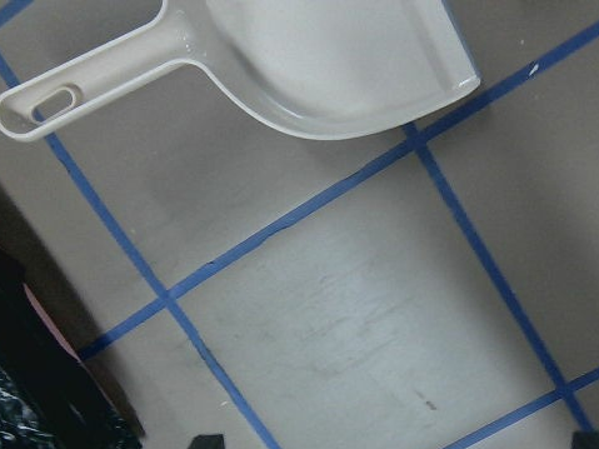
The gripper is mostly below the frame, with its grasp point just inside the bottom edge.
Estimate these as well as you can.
### Homework: given the wrist camera view, must the robot's hand move up or down to point directly at the dustpan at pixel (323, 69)?
up

### How far left/right must the TCP travel to sit in line with the dustpan?
left by 4 cm

### Would the gripper still be short of the dustpan after advancing 40 cm in the direction it points? (Y/N)
N

